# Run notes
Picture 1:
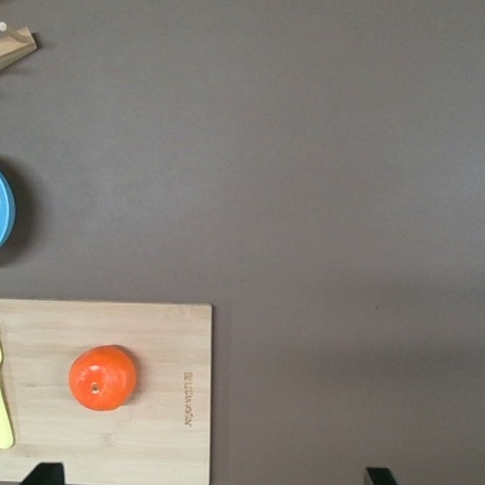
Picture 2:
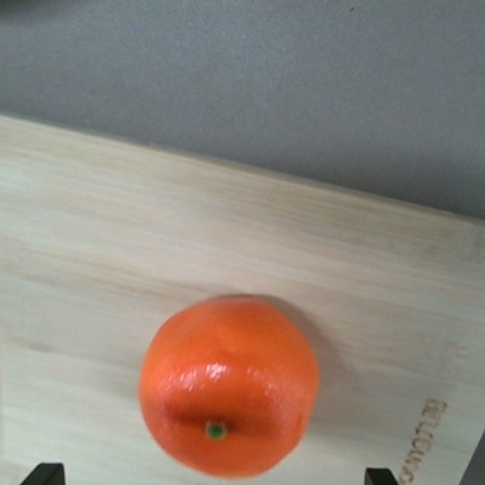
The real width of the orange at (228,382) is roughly 2.9 inches.
